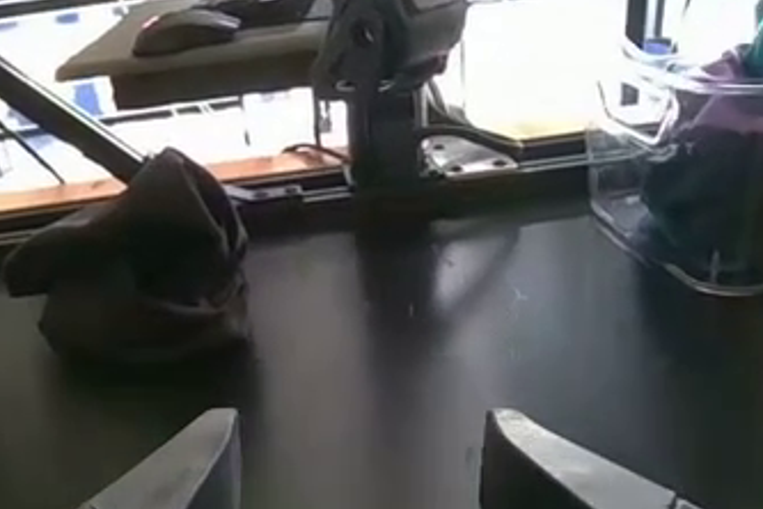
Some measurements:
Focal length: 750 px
**How far left/right must the TCP travel to sit in line with the black towel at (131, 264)? (Unit: inches) Roughly is fine.**
left by 4 in

**Suppose you drive the end effector forward by 20 in. Would you still come up short of the black towel? (yes/no)**
no

